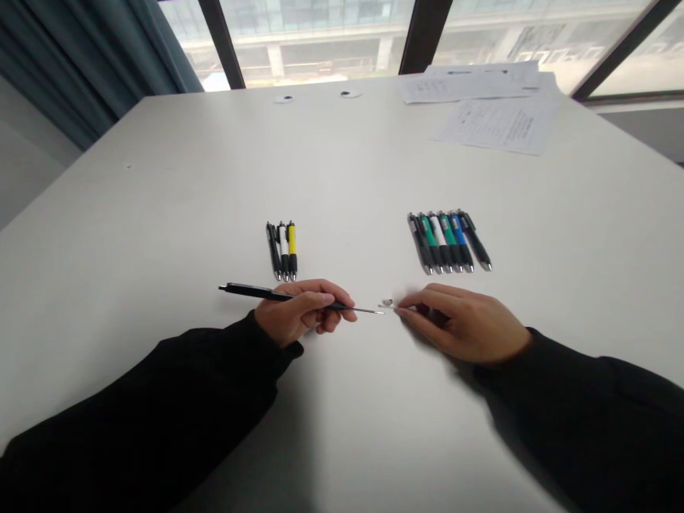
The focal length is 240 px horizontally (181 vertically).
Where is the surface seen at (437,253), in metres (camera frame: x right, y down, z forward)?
(0.129, -0.005, 0.370)

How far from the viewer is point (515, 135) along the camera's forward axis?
580 millimetres

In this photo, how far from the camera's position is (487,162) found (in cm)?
53.6

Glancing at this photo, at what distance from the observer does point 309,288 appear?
0.838 feet

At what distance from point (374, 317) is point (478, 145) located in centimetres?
53.8

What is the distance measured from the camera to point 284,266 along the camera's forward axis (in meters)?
0.342

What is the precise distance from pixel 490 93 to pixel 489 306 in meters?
0.806

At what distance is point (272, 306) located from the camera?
229 mm

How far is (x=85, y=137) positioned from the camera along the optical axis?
2.977 feet

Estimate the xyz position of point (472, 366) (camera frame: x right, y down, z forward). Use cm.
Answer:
(12.8, 15.0, 27.6)

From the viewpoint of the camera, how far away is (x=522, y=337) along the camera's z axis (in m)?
0.253

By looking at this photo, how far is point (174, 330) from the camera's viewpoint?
27.8 centimetres

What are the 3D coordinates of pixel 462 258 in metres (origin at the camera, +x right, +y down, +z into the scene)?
(0.160, 0.004, 0.367)

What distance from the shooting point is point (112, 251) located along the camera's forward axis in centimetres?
33.4
